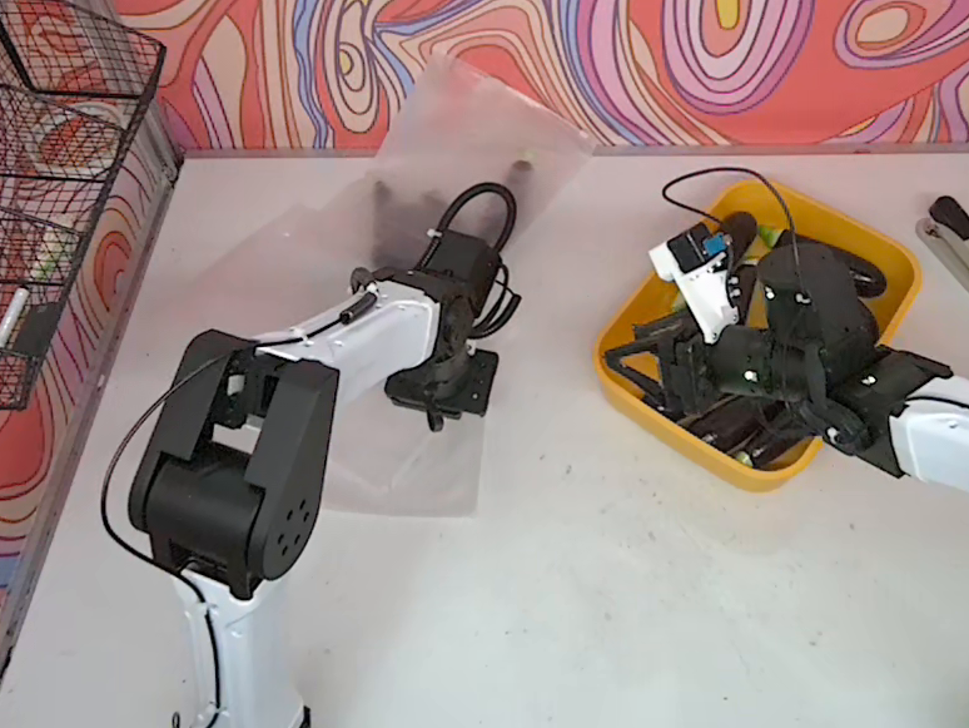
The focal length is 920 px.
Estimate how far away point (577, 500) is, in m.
0.93
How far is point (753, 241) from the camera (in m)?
1.11
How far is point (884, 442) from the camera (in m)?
0.62
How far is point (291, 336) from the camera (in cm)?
57.8
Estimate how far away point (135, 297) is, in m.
1.11
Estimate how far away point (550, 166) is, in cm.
119.7
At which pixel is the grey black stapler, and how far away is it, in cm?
(945, 232), 109.7 cm
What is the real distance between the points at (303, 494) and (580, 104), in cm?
77.2
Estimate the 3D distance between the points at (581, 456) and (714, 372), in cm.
26.0
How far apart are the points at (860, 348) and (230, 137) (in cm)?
90.5
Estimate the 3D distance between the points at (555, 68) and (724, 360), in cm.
55.4
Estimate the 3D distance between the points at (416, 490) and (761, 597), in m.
0.35
